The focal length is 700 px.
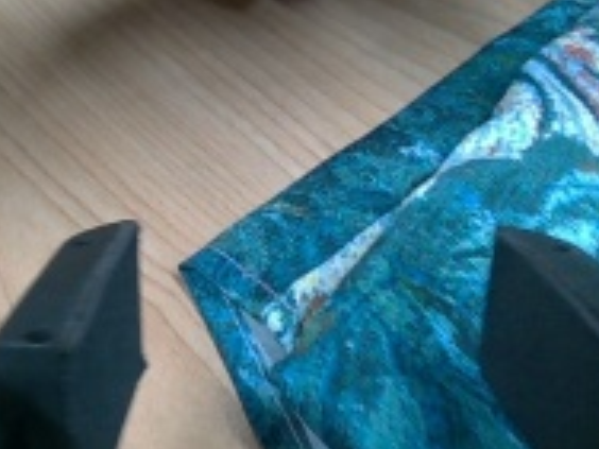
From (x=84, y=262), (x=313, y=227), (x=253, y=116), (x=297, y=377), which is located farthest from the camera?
(x=253, y=116)

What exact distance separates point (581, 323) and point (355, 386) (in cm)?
4.0

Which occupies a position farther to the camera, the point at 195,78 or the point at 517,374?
the point at 195,78

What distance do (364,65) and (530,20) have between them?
1.74 inches

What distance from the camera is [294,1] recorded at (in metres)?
0.187

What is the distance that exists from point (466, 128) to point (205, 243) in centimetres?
6.2

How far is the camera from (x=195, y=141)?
6.21 inches

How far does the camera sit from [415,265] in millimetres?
125

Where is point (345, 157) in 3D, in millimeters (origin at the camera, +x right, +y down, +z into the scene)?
(10, -15, 152)

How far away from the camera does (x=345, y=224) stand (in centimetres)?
14.0

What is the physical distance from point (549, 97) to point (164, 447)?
10.1 cm

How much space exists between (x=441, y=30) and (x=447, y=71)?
0.015 meters

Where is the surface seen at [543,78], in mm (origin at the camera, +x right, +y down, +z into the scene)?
(51, -31, 148)

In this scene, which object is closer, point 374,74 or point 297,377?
point 297,377

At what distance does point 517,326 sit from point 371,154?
7.3cm

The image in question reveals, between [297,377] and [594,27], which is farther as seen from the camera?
[594,27]

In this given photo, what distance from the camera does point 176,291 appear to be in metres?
0.135

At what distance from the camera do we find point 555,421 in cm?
7.8

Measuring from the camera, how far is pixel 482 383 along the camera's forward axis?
0.359 feet

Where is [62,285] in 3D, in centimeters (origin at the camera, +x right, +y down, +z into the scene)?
(-2.7, 0.7, 7.7)

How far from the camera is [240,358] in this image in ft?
0.413

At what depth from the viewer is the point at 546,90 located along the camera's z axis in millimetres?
145

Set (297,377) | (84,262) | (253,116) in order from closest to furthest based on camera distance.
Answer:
(84,262) → (297,377) → (253,116)
